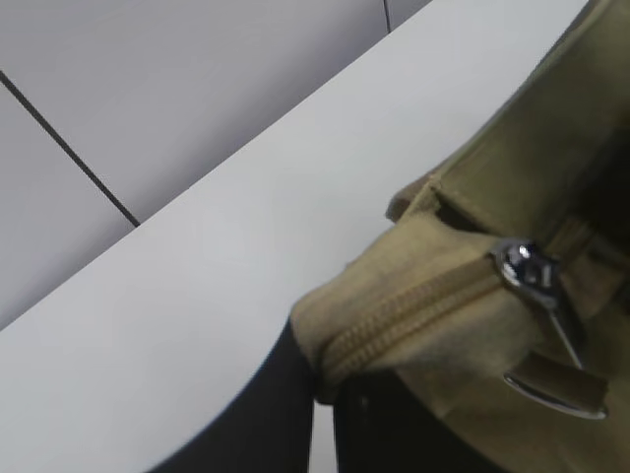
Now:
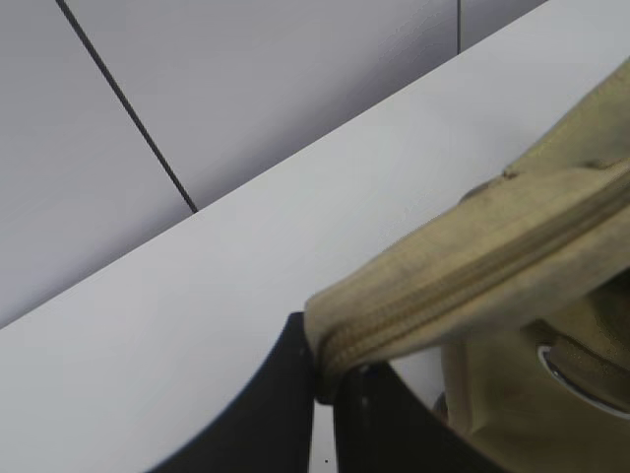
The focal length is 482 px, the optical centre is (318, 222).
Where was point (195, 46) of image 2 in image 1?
[109, 53]
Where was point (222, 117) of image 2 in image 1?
[151, 124]
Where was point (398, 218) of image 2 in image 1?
[343, 207]
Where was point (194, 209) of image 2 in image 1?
[135, 222]
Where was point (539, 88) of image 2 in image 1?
[469, 60]
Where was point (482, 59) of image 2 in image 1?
[411, 38]
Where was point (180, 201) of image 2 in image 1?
[119, 217]
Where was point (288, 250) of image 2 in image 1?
[236, 254]
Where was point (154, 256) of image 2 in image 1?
[95, 278]
